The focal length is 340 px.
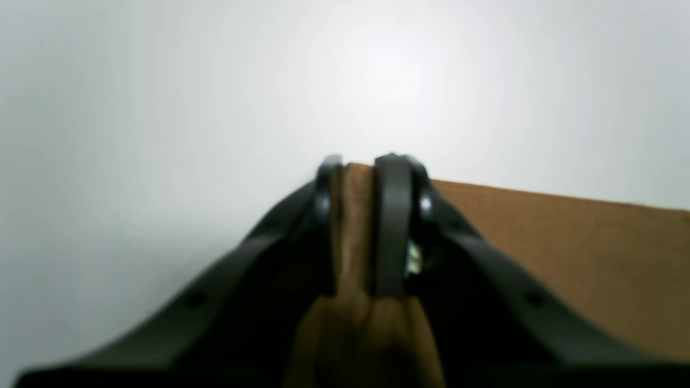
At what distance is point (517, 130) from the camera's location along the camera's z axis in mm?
120

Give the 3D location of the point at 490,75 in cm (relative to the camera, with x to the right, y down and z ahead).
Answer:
(5.3, -4.3, 11.8)

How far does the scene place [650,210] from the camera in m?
0.123

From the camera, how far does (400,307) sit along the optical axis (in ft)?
0.361

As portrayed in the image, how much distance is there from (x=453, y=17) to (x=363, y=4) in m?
0.032

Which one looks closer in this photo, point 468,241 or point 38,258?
point 468,241

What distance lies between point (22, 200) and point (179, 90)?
0.071 meters

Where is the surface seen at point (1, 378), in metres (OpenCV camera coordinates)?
(-0.130, 0.070, 0.133)

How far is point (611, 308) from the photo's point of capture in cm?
12.1

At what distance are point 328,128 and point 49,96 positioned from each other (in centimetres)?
9.8

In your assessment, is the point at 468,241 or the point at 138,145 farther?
the point at 138,145

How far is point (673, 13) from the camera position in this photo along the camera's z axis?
0.384 ft

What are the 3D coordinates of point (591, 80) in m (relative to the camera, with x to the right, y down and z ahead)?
(0.092, -0.042, 0.118)

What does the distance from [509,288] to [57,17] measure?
0.535ft

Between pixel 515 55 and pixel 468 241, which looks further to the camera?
pixel 515 55

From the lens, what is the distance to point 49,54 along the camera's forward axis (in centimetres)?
12.2

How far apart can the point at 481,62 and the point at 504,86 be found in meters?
0.012

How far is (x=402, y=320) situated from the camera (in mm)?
110

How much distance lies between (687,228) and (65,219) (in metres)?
0.237

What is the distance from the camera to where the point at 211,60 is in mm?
121

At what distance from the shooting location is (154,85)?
0.123m
